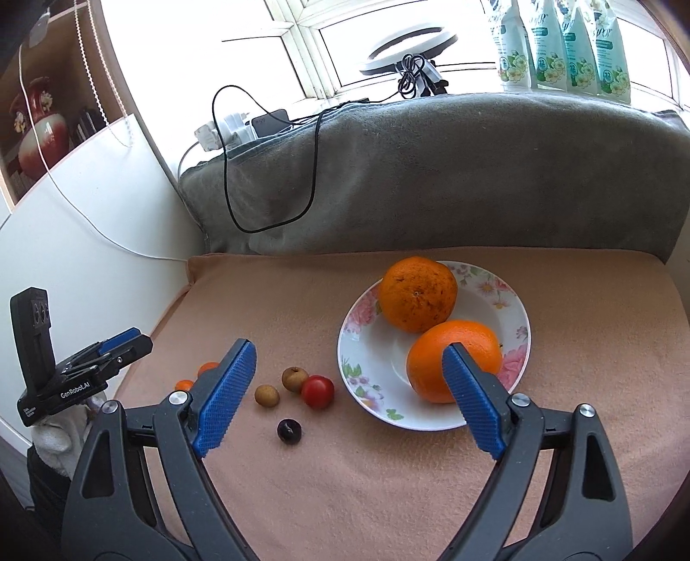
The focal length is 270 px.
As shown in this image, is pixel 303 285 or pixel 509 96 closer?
pixel 509 96

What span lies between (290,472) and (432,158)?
326 millimetres

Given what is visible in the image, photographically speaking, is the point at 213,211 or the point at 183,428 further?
the point at 213,211

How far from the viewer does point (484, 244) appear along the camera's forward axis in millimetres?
289

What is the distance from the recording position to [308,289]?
0.368 m

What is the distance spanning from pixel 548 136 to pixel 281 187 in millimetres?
317

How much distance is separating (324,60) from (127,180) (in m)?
0.871

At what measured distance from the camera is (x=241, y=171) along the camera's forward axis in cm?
32.3

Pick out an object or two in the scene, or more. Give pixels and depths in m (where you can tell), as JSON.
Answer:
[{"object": "ring light", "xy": [408, 48]}, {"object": "flowered white plate", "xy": [505, 302], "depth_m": 0.221}, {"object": "dark plum", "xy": [289, 430], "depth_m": 0.207}, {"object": "grey blanket roll", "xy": [431, 173], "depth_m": 0.243}]

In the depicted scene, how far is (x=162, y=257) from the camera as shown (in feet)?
1.436

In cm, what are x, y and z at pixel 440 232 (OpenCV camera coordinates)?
(10.8, -4.6, 29.3)

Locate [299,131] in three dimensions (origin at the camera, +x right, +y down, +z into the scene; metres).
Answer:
(-0.058, -0.172, 0.288)

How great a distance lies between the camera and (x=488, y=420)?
0.064 m

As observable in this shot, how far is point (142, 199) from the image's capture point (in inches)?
15.14

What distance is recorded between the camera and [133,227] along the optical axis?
0.374 metres

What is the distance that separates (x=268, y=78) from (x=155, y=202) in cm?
62.4

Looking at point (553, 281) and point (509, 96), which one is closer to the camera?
point (509, 96)

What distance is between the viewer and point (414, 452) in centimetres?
17.6
